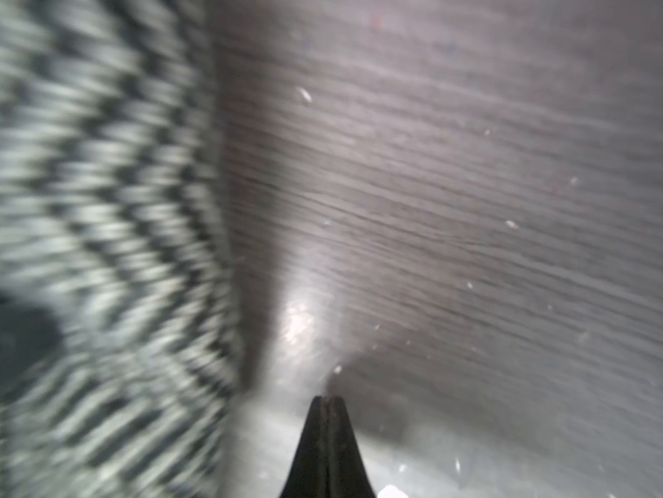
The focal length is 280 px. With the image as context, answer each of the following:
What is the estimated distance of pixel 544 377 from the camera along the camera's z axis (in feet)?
0.258

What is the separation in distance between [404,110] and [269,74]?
3.9 cm

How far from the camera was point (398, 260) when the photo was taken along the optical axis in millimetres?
83

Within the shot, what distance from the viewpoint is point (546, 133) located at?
6.8 cm

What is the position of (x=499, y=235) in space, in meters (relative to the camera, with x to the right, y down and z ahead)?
(0.046, -0.004, 0.075)

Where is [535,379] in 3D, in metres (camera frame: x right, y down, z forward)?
(0.059, 0.035, 0.079)

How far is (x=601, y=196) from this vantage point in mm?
68

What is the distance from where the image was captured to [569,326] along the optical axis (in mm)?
75

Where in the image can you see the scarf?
(79,215)

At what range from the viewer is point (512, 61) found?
0.067 meters

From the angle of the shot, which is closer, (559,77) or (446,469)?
(559,77)

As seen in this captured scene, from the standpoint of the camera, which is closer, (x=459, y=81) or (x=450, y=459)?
(x=459, y=81)

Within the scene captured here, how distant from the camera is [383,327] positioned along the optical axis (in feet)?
0.288

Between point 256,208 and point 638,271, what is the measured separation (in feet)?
0.348

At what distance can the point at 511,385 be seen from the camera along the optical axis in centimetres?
8.1

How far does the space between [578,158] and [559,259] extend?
2.4 centimetres

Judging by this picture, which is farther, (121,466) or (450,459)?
(450,459)

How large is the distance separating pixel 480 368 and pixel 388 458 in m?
0.038
